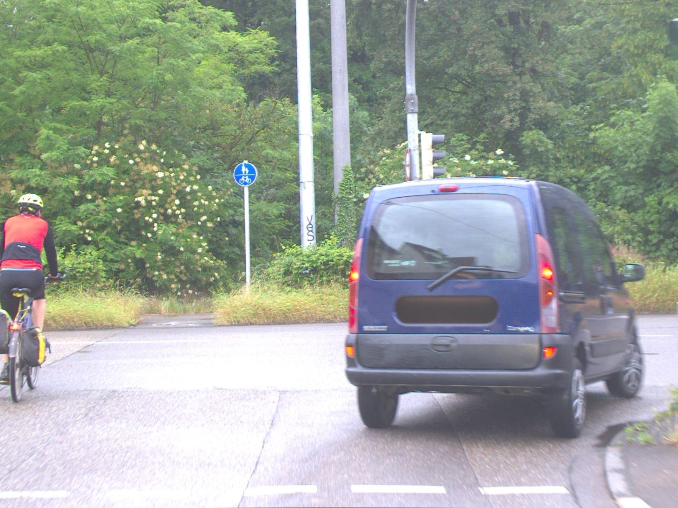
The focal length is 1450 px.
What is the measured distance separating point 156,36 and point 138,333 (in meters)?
12.3

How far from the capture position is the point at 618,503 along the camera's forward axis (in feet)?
25.8

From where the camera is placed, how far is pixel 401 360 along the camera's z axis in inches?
391

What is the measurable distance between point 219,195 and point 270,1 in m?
30.7

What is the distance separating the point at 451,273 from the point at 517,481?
1.68 meters

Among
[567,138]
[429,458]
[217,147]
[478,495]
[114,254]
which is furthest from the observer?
[567,138]

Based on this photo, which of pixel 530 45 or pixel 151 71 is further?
pixel 530 45

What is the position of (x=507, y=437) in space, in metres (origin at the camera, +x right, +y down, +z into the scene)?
(1.17, 1.28, 10.14)

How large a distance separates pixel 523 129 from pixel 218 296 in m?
10.1

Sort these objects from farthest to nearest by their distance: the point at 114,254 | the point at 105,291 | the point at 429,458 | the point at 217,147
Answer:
the point at 217,147 > the point at 114,254 > the point at 105,291 > the point at 429,458

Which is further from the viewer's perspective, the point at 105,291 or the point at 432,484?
the point at 105,291

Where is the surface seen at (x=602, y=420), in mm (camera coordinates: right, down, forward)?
(2042, 1286, 11274)

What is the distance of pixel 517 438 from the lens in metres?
10.2

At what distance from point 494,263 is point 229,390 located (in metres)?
4.23

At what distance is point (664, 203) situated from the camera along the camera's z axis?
3081 cm

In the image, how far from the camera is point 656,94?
34.7m

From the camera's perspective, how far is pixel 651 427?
10050 mm

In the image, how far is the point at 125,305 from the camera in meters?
24.5

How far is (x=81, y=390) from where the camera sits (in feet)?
43.9

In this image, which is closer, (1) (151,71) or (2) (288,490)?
(2) (288,490)

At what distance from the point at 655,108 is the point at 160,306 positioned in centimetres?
1295

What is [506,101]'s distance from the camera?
3508 centimetres

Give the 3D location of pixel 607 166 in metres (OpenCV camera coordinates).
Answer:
(6.47, -2.10, 35.05)
